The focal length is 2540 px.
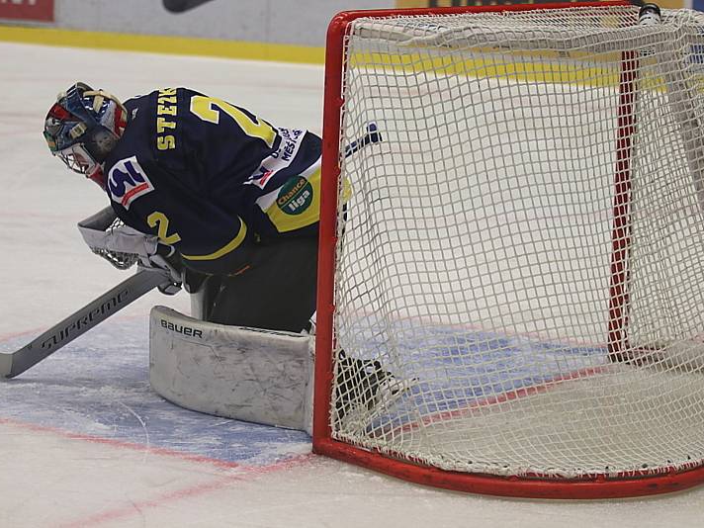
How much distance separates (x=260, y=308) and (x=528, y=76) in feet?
3.68

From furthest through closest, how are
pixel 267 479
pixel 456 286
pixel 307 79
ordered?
pixel 307 79, pixel 456 286, pixel 267 479

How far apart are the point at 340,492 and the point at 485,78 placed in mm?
1098

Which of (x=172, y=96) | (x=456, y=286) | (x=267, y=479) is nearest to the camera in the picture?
(x=267, y=479)

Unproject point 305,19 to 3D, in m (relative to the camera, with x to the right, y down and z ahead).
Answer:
(-0.46, -2.39, 24.87)

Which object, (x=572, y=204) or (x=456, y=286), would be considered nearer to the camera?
(x=572, y=204)

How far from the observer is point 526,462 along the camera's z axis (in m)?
5.41

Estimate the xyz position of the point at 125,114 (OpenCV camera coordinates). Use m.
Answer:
(-0.56, -0.37, 6.30)

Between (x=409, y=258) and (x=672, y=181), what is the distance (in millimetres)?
3361

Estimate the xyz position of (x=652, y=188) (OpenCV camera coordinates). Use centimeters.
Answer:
(75, -19, 635)

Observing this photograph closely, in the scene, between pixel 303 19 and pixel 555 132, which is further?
pixel 303 19

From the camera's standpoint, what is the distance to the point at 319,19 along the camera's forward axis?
81.4 feet

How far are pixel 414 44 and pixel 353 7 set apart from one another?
19.8 metres

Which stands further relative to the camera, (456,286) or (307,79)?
(307,79)

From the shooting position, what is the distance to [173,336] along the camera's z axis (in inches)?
245

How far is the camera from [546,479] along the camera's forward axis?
5256mm

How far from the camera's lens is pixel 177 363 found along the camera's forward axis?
624cm

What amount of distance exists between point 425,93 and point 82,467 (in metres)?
1.21

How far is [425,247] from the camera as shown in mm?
10142

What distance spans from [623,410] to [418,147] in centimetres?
82

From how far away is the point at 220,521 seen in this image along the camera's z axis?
15.9 ft

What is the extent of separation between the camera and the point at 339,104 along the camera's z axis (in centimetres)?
533

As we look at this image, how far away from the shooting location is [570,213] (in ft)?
25.2
